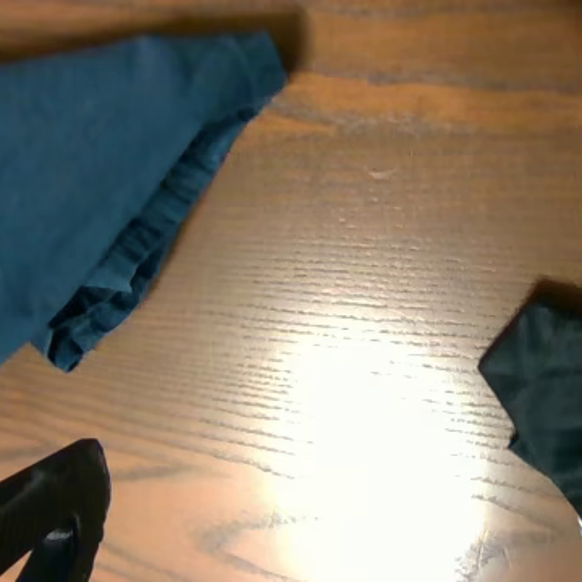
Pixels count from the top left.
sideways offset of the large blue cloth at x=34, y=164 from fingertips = 14.4 cm left.
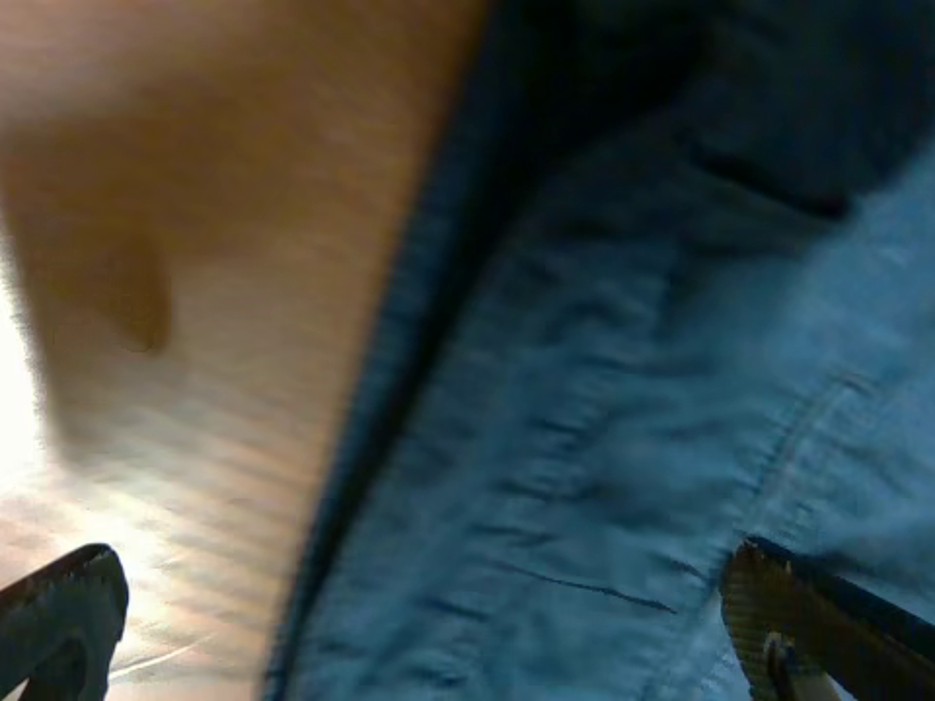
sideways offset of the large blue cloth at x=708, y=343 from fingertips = 7.7 cm right.
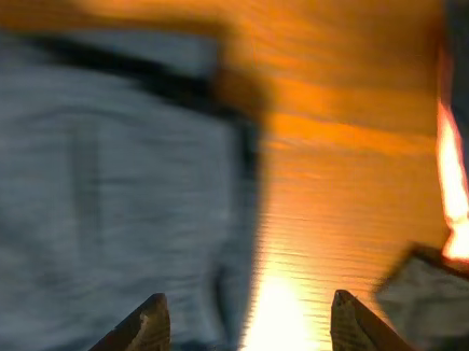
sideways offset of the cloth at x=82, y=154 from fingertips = 12.7 cm left.
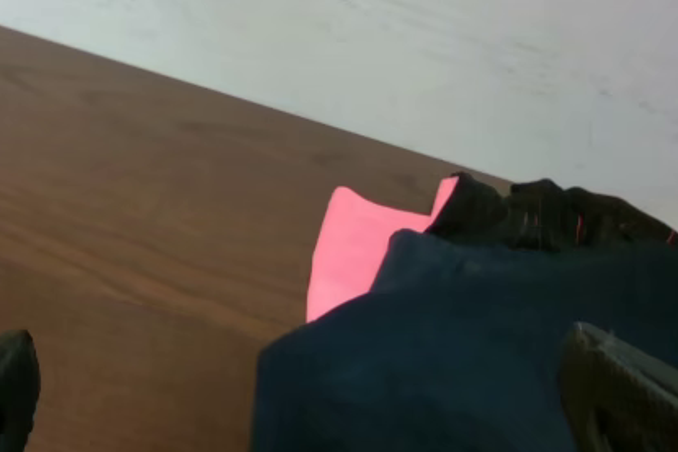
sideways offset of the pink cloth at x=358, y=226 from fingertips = 5.1 cm right.
